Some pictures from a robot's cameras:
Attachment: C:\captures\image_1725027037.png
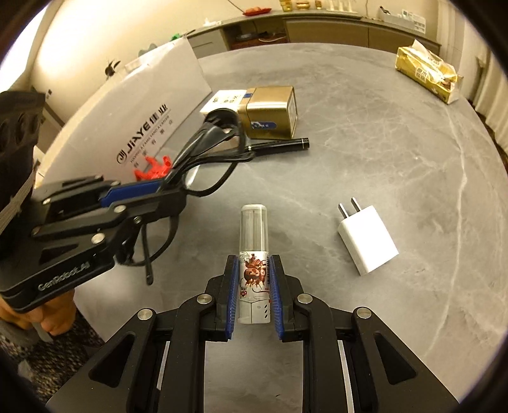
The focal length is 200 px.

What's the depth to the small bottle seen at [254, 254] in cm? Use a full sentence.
Measured from the camera, the small bottle seen at [254, 254] is 11.9 cm away.
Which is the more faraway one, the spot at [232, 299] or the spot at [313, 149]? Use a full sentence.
Of the spot at [232, 299] and the spot at [313, 149], the one sitting further away is the spot at [313, 149].
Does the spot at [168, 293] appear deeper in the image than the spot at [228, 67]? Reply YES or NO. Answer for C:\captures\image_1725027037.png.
NO
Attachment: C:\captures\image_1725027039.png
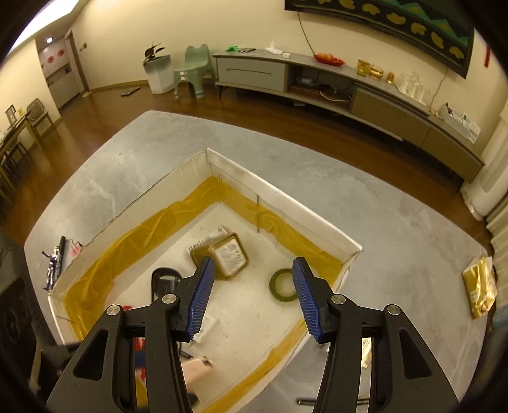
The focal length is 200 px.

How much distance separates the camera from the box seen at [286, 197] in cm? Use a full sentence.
Along the camera's viewing axis, the box seen at [286, 197] is 19.3 cm out.
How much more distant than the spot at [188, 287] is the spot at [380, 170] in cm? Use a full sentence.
The camera's distance to the spot at [380, 170] is greater than its distance to the spot at [188, 287] by 94.2 cm.
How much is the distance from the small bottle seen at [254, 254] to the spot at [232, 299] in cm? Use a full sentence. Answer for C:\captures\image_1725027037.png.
distance from the small bottle seen at [254, 254] to the spot at [232, 299] is roughly 4.0 cm
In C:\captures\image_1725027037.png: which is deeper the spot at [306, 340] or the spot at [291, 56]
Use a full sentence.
Of the pair the spot at [306, 340] and the spot at [291, 56], the one farther out is the spot at [291, 56].
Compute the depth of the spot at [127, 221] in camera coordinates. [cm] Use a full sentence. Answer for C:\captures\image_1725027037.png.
The spot at [127, 221] has a depth from the camera of 9.6 cm.
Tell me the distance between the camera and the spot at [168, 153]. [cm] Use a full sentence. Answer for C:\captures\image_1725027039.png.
The range from the camera to the spot at [168, 153] is 42.9 cm.
